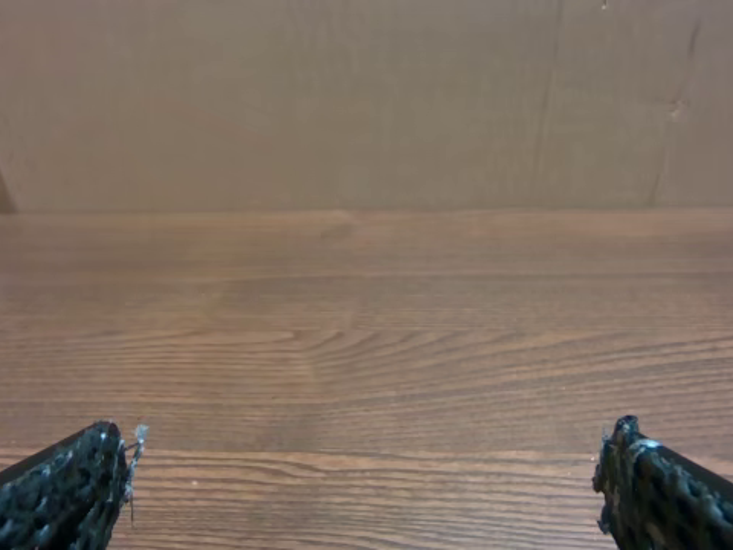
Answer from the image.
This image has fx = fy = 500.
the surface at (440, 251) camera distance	51.8 centimeters
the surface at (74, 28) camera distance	54.3 centimeters
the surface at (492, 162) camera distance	59.0 centimeters
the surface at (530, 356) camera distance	37.0 centimeters
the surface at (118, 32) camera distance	54.3 centimeters
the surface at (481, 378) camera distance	35.3 centimeters
